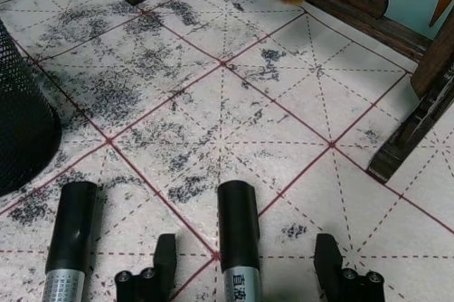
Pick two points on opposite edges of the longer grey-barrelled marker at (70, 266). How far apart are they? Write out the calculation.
Physical size: about 1.8 cm
Edge pixels: (46, 263), (86, 269)
Apparent size = sqrt((86 - 46)^2 + (269 - 263)^2) = 40 px
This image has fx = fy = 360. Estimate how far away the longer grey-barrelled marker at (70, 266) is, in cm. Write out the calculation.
Distance = focal length * physical size / apparent size = 360 * 1.8 / 40 = 16.2 cm
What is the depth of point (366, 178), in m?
0.210
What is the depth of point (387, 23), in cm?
20.5
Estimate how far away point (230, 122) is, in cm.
23.3
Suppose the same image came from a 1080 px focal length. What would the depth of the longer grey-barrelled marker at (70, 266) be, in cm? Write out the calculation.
Distance = focal length * physical size / apparent size = 1080 * 1.8 / 40 = 48.6 cm
